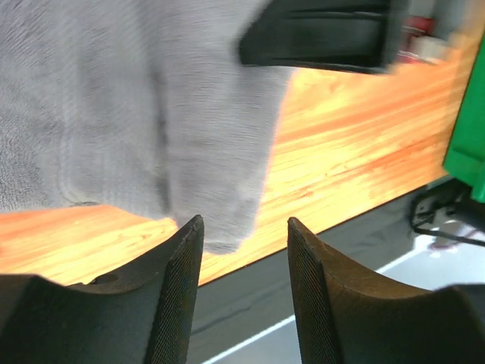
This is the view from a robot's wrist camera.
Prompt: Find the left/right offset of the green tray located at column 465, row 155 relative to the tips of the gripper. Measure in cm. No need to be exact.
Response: 25 cm to the right, more or less.

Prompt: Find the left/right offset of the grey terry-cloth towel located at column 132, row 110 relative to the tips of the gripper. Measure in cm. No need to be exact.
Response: 7 cm to the left, more or less.

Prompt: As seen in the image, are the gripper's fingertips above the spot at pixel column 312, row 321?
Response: Yes.

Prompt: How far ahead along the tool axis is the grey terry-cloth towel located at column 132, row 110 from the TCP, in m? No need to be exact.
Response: The grey terry-cloth towel located at column 132, row 110: 0.06 m.

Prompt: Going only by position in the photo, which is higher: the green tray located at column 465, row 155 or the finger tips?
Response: The green tray located at column 465, row 155 is higher in the photo.

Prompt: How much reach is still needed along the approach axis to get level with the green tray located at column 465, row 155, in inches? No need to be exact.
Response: About 7 in, forward only.

